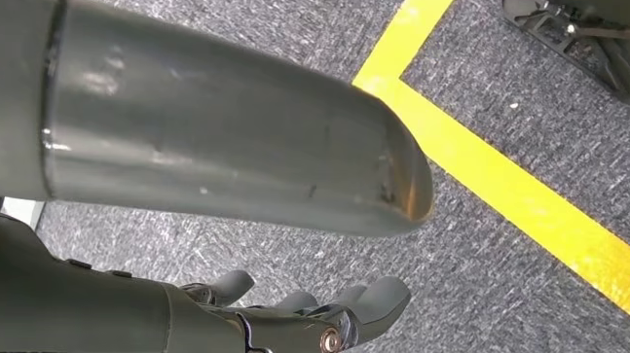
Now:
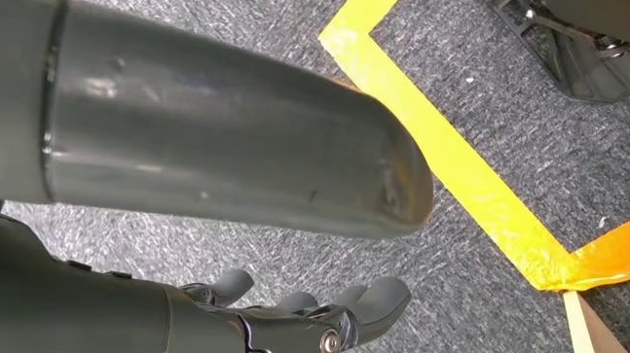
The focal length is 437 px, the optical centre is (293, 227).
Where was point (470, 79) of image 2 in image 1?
[515, 104]
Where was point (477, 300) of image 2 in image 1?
[566, 338]
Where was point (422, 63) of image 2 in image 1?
[459, 97]
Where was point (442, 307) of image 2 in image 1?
[526, 351]
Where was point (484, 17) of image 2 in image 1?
[518, 43]
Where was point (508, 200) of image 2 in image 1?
[582, 224]
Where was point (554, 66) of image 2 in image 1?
[607, 76]
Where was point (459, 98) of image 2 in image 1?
[505, 126]
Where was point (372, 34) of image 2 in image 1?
[403, 77]
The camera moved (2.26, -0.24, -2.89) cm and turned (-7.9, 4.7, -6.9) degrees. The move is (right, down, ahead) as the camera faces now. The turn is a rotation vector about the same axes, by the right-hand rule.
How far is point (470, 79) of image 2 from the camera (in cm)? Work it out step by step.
Same point in image 1: (515, 104)
Lens distortion: small
Corrected for the turn = (515, 104) rotated by (7.9, -4.7, 6.9) degrees = (497, 69)
Parallax in x = 497 - 470 = 27 px
Pixels from centre = 497 - 293 = 204 px
Depth = (focal length * move right - pixels from centre * move ahead) / parallax = (437 * 2.26 - 204 * (-2.89)) / 27 = (987.62 - (-589.56)) / 27 = 1577.18 / 27 = 58.4 cm
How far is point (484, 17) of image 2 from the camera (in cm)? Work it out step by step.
Same point in image 1: (518, 43)
Lens distortion: small
Corrected for the turn = (518, 43) rotated by (7.9, -4.7, 6.9) degrees = (512, 5)
Parallax in x = 512 - 484 = 28 px
Pixels from centre = 512 - 293 = 219 px
Depth = (focal length * move right - pixels from centre * move ahead) / parallax = (437 * 2.26 - 219 * (-2.89)) / 28 = (987.62 - (-632.91)) / 28 = 1620.53 / 28 = 57.9 cm
